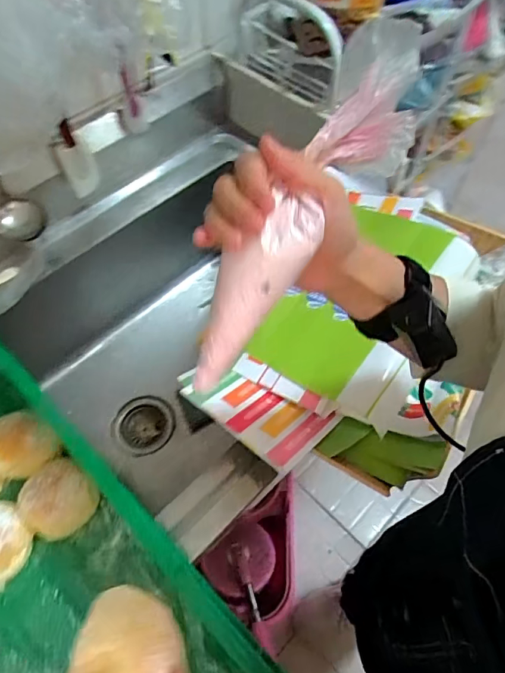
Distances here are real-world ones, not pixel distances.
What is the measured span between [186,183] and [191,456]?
49.2 centimetres

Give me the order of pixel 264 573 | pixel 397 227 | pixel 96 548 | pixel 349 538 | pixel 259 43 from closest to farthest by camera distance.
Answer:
pixel 96 548, pixel 397 227, pixel 259 43, pixel 264 573, pixel 349 538

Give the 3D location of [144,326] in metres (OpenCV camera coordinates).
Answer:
(-0.220, -0.020, 0.968)

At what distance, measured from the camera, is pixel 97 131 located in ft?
2.438

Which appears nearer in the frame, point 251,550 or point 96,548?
point 96,548

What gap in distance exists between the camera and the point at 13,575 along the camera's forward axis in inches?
19.86

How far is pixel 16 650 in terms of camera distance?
1.555 ft

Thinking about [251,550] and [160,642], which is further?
[251,550]

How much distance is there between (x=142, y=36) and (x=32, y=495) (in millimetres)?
562

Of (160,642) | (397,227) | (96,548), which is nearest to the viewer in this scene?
(160,642)

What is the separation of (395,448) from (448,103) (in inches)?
35.84

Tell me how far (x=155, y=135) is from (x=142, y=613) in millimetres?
796

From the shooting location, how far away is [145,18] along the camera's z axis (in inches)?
22.98

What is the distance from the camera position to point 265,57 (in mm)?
845

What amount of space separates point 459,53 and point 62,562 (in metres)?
1.086

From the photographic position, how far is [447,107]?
1.106 metres

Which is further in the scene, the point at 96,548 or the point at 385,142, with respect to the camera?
the point at 96,548

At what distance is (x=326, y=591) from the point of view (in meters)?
1.165

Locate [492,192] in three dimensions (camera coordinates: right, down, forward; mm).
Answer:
(836, -503, 1656)

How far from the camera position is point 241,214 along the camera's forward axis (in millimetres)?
295

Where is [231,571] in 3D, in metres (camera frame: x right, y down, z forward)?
(-0.046, 0.508, 1.028)

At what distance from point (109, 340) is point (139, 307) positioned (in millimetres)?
98

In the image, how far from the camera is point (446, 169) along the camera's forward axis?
148.4 cm
